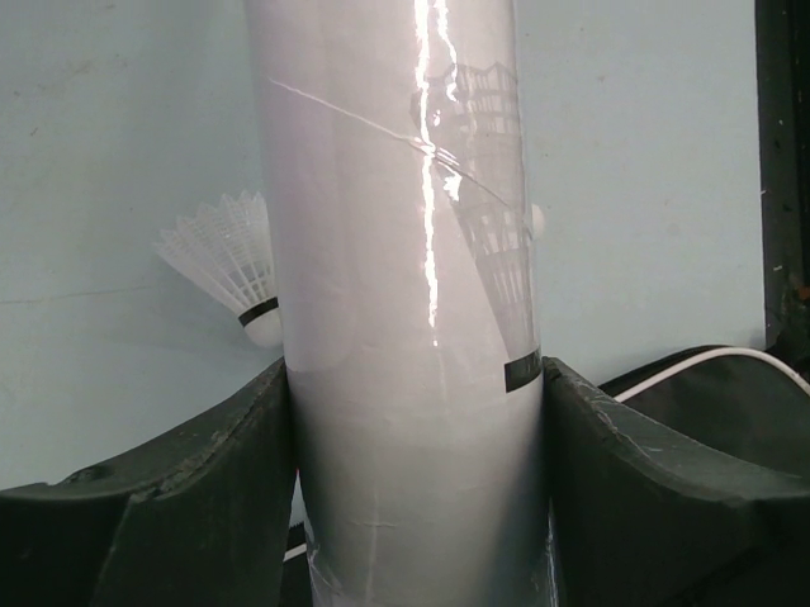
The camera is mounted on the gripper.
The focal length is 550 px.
> Suppose someone nudged the white shuttlecock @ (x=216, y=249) farther from the gripper. In the camera's view, would it shift left or right?
Left
> Suppose this photo were printed on window glass so it reads correctly from indoors. Seen from indoors, is the white tube to the right or left of the white shuttlecock?
Right
> In image coordinates where y increases downward, which object has the smaller y value: the white shuttlecock or the white tube?
The white tube
> Using a depth slice that isolates whichever of the white tube and the white shuttlecock is nearer, would the slice exclude the white shuttlecock?
Yes
> Suppose a lens blur is added that grows stronger with distance from the camera. Which of the white tube or the white shuttlecock would be more blurred?
The white shuttlecock
> In OpenGL-style texture coordinates with v = 0 at the bottom of the image, which has the greater v, the white tube or the white shuttlecock?
The white tube
